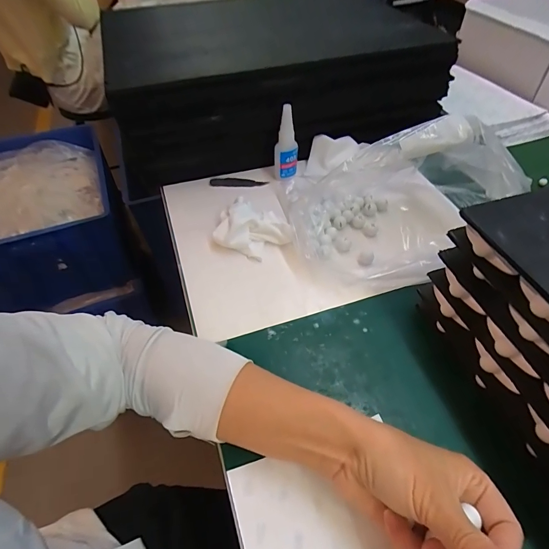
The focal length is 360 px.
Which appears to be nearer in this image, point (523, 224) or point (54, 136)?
point (523, 224)

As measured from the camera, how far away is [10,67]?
113.6cm

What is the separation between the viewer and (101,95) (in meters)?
1.17

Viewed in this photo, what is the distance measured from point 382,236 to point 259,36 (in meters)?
0.51

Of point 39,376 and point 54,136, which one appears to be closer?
point 39,376

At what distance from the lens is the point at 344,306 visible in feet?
1.29

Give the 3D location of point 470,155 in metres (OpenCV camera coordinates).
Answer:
(0.221, -0.135, 0.408)

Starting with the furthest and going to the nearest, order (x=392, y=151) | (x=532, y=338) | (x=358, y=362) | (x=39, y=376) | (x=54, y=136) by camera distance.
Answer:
(x=54, y=136), (x=392, y=151), (x=358, y=362), (x=532, y=338), (x=39, y=376)

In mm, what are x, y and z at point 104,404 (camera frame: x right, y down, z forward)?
(-131, 100, 278)

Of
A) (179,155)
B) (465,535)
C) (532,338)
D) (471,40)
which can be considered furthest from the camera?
(471,40)

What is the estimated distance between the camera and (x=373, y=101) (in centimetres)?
54.4

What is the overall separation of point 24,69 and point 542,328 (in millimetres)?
1447

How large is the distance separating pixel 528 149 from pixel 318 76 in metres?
0.41

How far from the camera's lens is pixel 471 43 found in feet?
2.78

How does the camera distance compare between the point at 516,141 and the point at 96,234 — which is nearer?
the point at 516,141

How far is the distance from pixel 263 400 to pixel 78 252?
86.3cm

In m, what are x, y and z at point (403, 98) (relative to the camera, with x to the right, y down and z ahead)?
(0.200, -0.273, 0.560)

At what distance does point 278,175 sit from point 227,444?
0.37 m

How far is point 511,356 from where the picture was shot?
28.0 centimetres

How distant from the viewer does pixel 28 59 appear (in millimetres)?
1083

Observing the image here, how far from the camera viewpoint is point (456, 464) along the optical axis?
0.768 feet

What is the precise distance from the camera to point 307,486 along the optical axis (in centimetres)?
28.0

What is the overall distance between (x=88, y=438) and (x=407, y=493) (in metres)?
0.49
